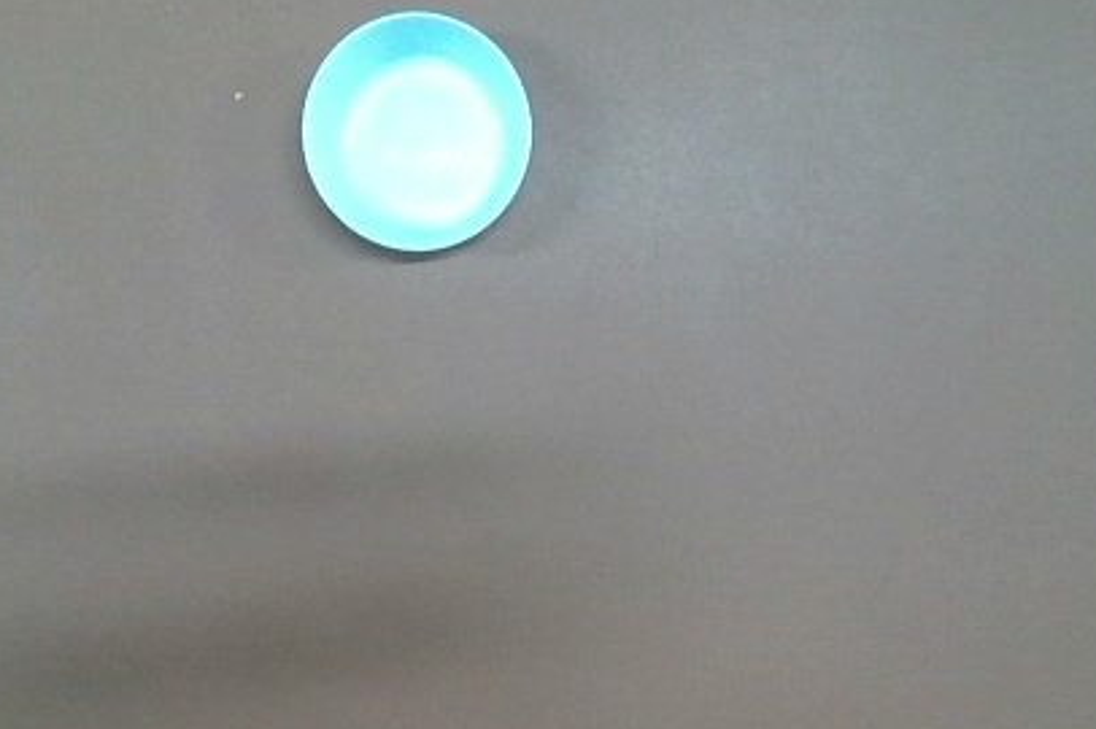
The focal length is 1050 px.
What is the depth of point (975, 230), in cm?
59.3
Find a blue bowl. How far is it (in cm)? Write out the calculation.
Location: (419, 106)
Edge pixels: (364, 237), (468, 29)
Size in pixels = √((468 - 364)² + (237 - 29)²) = 233 px
True size ≈ 12.3 cm
Distance from the camera = focal length × true size / size in pixels = 1050 × 12.3 / 233 = 55.4 cm
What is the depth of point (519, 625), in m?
0.637
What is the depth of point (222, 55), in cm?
57.9
